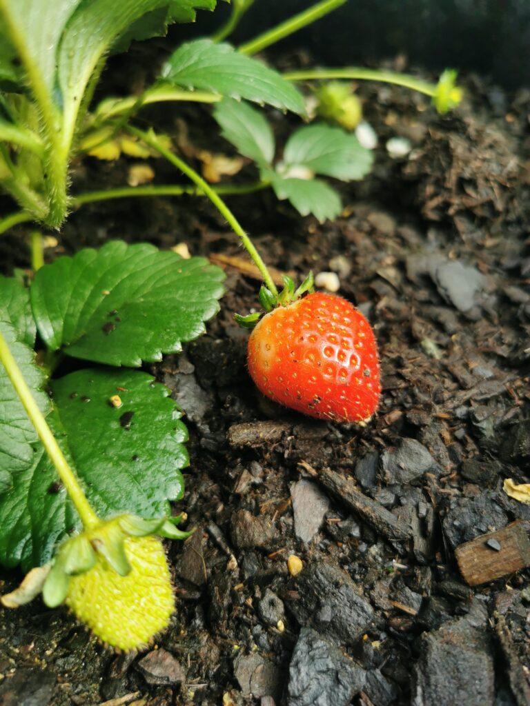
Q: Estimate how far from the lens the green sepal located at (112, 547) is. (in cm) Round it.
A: 17cm
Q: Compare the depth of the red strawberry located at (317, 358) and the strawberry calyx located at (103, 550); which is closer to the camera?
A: the strawberry calyx
